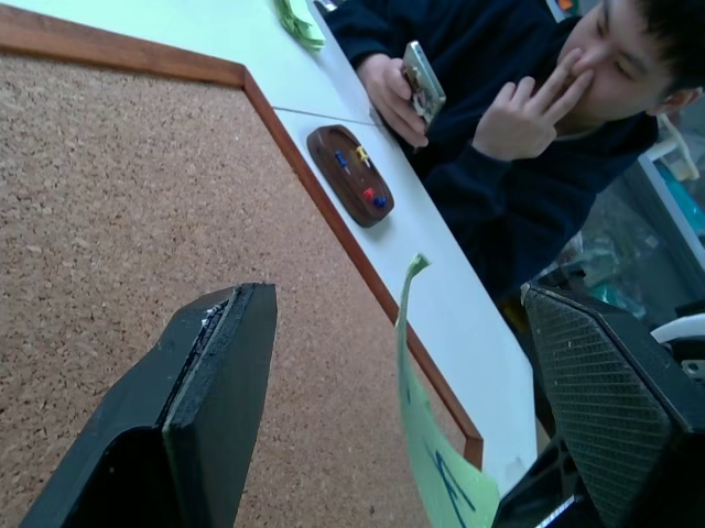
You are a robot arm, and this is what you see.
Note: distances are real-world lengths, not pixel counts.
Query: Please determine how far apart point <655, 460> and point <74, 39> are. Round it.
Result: 0.23 m
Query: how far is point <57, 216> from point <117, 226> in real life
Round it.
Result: 0.02 m
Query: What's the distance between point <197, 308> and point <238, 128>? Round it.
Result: 0.20 m
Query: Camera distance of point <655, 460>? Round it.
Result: 0.06 m
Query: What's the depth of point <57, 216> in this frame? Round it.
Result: 0.13 m
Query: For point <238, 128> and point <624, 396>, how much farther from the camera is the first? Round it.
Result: 0.18 m
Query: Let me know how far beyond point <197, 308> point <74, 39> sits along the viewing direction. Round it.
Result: 0.09 m
